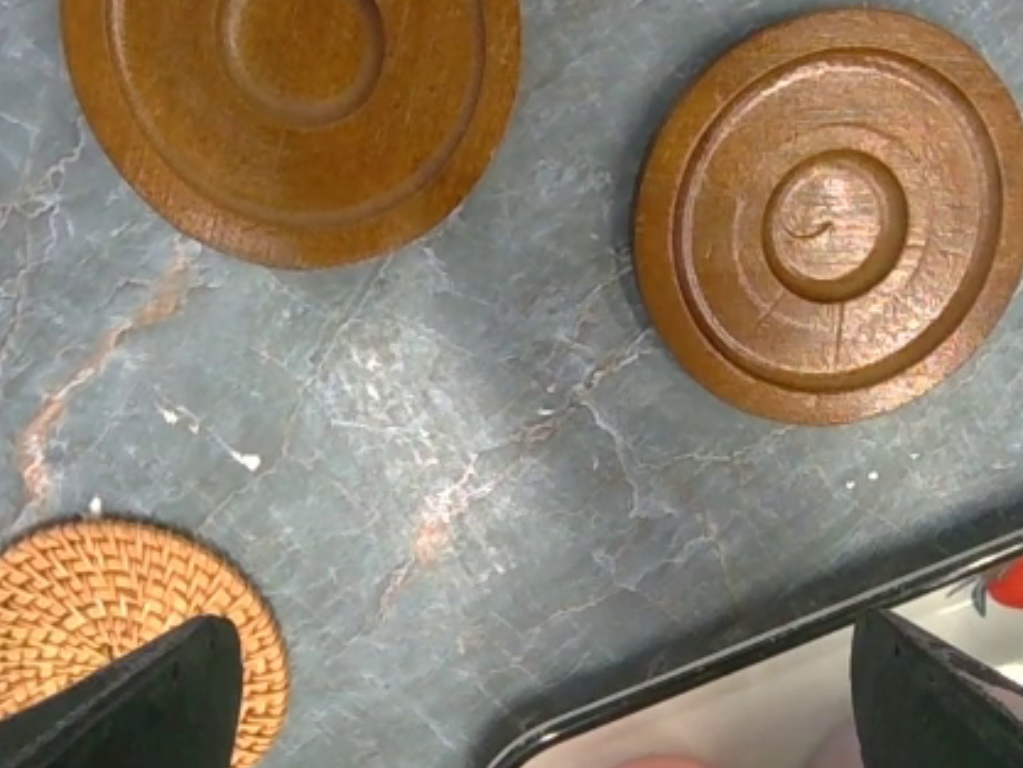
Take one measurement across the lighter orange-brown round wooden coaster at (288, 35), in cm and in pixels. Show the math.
Actual span ≈ 10.7 cm
Opposite edges: (74, 87), (516, 87)
Apparent span = 516 - 74 = 442 px
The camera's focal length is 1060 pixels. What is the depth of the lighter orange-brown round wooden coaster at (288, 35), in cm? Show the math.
Distance = focal length · actual span / apparent span = 1060 · 10.7 / 442 = 25.7 cm
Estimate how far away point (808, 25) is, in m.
0.264
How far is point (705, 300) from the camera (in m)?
0.286
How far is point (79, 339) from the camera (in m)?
0.286
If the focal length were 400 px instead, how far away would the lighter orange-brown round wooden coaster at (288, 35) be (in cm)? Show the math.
Distance = focal length · actual span / apparent span = 400 · 10.7 / 442 = 9.7 cm
